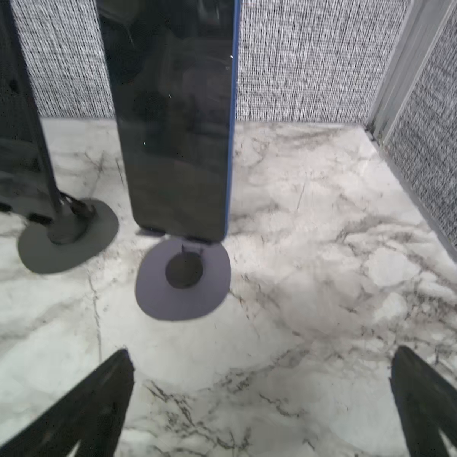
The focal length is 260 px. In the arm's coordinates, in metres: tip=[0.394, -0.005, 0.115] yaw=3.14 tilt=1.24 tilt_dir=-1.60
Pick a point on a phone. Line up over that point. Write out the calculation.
Phone: at (170, 42)
Where the gripper would land: (242, 418)
Error right in the picture ≈ -0.046 m
Error up in the picture ≈ 0.116 m
Picture right, in the arm's axes = (cos(yaw), sin(yaw)) = (cos(3.14), sin(3.14)) = (-1.000, 0.002)
Picture up, in the arm's axes = (-sin(yaw), cos(yaw)) = (-0.002, -1.000)
Move = error right · picture right + error up · picture up = -0.046 · (-1.000, 0.002) + 0.116 · (-0.002, -1.000) = (0.046, -0.116) m
New position = tip + move = (0.394, -0.005) + (0.046, -0.116) = (0.440, -0.121) m
Distance to move = √(0.046² + (-0.116)²) = 0.125 m
Lined up before moving (within 0.02 m)? 0.125 ≥ 0.02, so no
